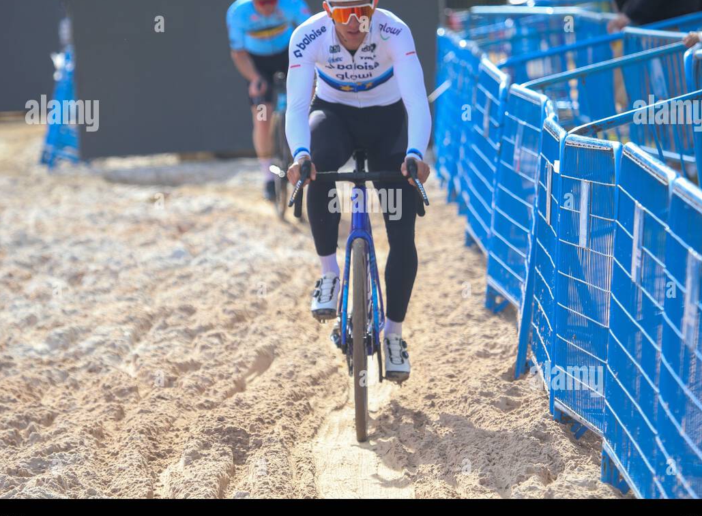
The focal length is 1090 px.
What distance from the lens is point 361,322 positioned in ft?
16.1

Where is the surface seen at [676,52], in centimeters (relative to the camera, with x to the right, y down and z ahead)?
(207, -131, 692)

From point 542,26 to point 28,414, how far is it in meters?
8.74

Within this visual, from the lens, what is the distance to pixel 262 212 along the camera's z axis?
10.7m

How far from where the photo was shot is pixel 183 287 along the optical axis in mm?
8031

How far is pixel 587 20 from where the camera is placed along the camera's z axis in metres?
10.9

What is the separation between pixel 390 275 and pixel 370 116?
827 mm

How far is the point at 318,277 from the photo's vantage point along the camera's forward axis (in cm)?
812

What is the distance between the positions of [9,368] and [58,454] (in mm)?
1614

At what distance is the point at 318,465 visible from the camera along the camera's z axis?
480 centimetres

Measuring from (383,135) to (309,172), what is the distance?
86 cm

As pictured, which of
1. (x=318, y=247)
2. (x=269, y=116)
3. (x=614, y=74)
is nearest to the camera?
(x=318, y=247)

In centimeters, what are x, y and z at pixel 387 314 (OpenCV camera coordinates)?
(18, 28, 547)

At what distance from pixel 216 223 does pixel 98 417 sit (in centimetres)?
465

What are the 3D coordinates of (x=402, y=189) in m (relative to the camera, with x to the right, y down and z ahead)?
(0.25, -0.33, 5.27)

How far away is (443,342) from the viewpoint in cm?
632

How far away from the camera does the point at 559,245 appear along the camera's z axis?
15.6 feet

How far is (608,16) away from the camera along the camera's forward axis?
10087mm

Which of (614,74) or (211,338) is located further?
(614,74)

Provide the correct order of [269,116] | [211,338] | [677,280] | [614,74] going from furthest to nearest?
1. [269,116]
2. [614,74]
3. [211,338]
4. [677,280]

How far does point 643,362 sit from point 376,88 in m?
2.39

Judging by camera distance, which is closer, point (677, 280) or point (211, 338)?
point (677, 280)

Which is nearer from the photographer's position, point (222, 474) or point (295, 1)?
point (222, 474)
